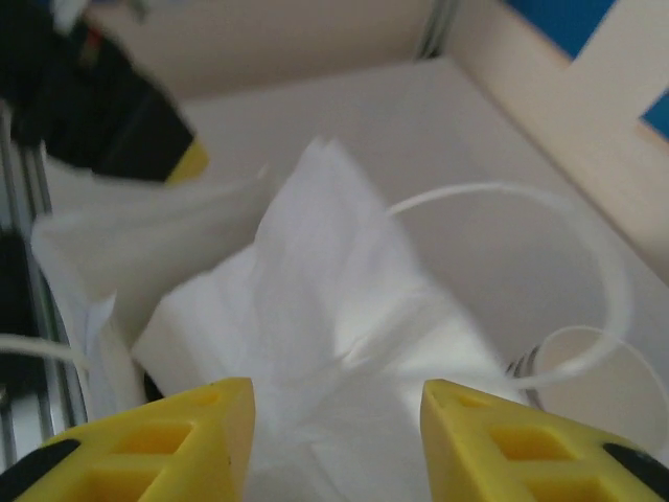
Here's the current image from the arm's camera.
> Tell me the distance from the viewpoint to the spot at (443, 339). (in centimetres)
Approximately 15.2 centimetres
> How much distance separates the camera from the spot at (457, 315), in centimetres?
Approximately 14.9 centimetres
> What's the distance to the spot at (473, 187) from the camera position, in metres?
Approximately 0.605 metres
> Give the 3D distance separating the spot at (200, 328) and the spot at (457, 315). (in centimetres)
Approximately 14.1 centimetres
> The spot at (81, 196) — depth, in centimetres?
Approximately 50.6 centimetres
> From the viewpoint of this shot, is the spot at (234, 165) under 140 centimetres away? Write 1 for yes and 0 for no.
1
